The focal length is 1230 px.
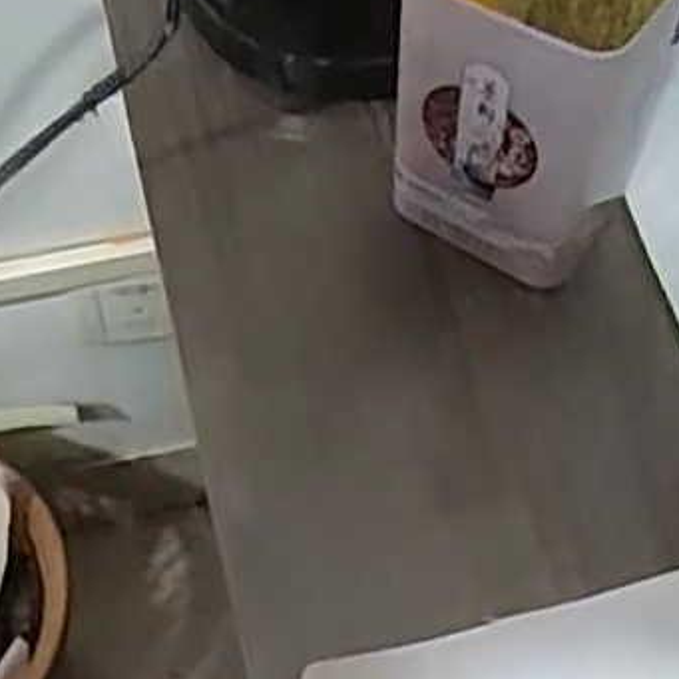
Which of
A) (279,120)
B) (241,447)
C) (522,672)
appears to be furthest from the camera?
(279,120)

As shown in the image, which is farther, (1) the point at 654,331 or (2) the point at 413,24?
(1) the point at 654,331

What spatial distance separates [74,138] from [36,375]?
280 mm

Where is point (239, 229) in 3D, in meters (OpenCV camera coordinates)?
(-0.035, -0.039, 0.441)

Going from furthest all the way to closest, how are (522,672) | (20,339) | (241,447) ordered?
(20,339)
(241,447)
(522,672)

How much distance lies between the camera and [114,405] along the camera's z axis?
0.936 m

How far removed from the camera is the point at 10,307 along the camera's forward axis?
799 mm

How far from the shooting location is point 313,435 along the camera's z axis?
40.9cm

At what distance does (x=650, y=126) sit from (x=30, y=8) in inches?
10.68

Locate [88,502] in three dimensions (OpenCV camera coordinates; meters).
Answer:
(-0.205, 0.133, 1.040)

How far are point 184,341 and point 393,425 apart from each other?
7.7cm

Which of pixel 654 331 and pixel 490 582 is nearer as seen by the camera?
pixel 490 582

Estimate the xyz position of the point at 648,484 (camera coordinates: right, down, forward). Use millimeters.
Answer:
(99, 47, 392)

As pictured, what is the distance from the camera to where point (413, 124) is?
39.8cm

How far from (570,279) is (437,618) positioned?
0.432ft

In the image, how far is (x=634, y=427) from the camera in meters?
0.405

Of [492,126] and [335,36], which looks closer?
[492,126]

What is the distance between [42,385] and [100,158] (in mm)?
272

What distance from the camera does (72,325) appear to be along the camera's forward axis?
32.79 inches

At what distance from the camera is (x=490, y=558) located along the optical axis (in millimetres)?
379

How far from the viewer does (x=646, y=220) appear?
440 millimetres

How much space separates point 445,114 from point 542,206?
44mm

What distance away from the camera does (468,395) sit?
0.413 meters
